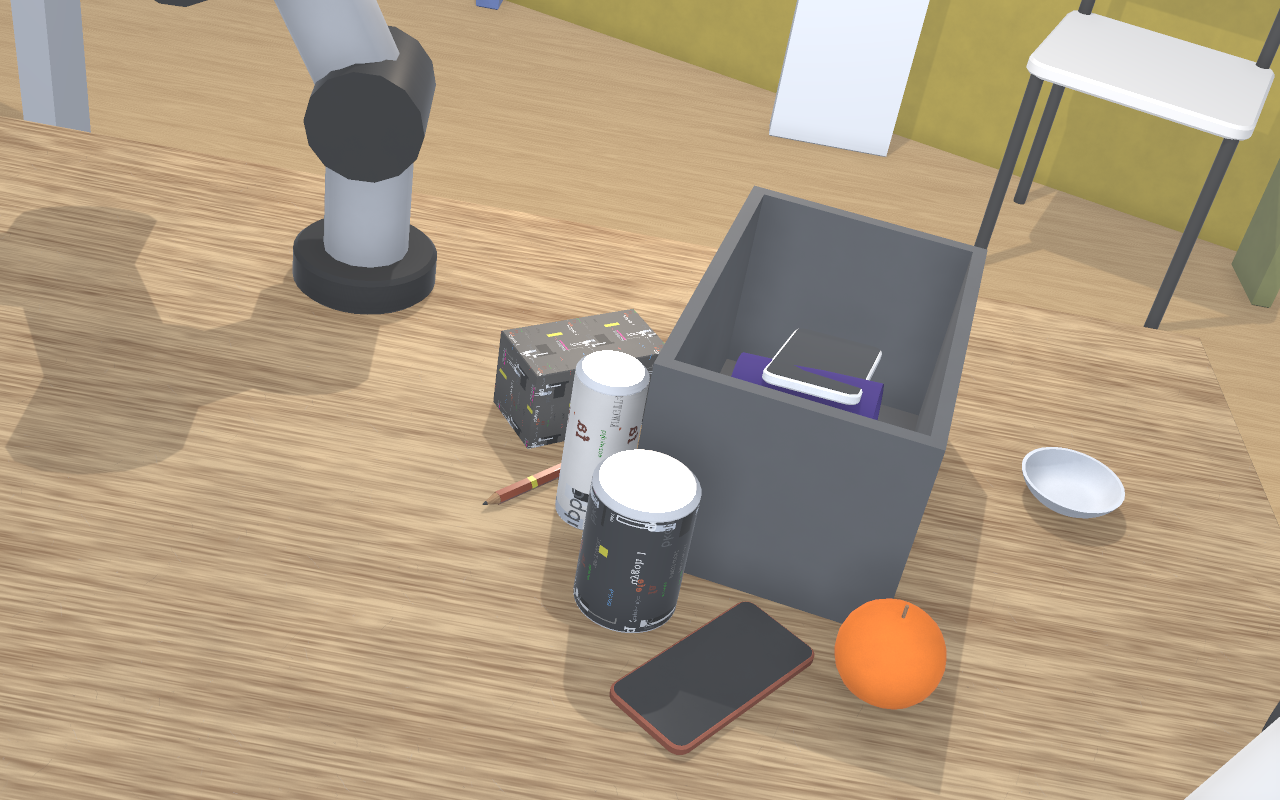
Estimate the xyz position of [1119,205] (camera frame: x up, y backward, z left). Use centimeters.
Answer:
(46.0, -332.7, -113.5)

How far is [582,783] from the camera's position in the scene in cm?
86.3

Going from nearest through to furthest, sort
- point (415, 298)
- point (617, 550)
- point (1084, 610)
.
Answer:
point (617, 550)
point (1084, 610)
point (415, 298)

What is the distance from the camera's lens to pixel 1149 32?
9.788ft

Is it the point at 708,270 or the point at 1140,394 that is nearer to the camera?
the point at 708,270

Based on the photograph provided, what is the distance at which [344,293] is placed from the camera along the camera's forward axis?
4.022 ft

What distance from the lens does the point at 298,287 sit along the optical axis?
1.255m

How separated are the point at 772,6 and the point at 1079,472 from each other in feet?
8.278

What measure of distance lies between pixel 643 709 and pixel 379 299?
0.492 meters

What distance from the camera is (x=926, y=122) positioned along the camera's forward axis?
11.321ft

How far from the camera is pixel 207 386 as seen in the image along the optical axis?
1.126 m

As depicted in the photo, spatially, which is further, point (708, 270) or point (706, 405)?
point (708, 270)

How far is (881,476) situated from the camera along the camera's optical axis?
0.937 meters

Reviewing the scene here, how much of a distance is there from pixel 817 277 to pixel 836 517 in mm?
299

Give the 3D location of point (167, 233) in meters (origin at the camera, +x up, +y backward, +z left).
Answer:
(0.154, -1.303, 0.438)

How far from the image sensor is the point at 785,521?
98.0cm

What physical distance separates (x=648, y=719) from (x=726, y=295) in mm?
372
